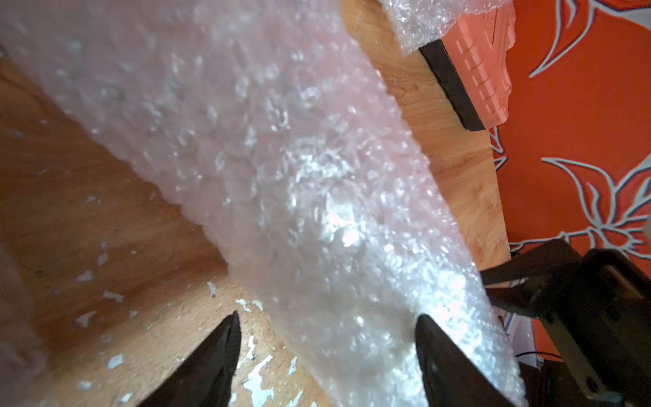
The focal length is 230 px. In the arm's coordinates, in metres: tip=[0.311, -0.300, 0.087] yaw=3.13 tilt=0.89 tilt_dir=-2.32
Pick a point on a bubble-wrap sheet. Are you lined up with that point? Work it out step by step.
Bubble-wrap sheet: at (421, 20)
Where the gripper would land if lowered vertically: (263, 294)
Offset right in the picture ≈ 0.127 m
Offset up in the picture ≈ 0.222 m
Picture right, in the arm's axes = (cos(yaw), sin(yaw)) = (cos(3.13), sin(3.13)) = (-1.000, 0.012)
Picture up, in the arm's axes = (-sin(yaw), cos(yaw)) = (-0.012, -1.000)
Move = offset right × picture right + offset up × picture up = 0.127 × (-1.000, 0.012) + 0.222 × (-0.012, -1.000) = (-0.130, -0.220) m
Target = tip + move = (0.311, -0.300) + (-0.130, -0.220) = (0.181, -0.520) m
Distance to move = √((-0.130)² + (-0.220)²) = 0.256 m
Lined up (within 0.02 m)? 0.256 ≥ 0.02, so no
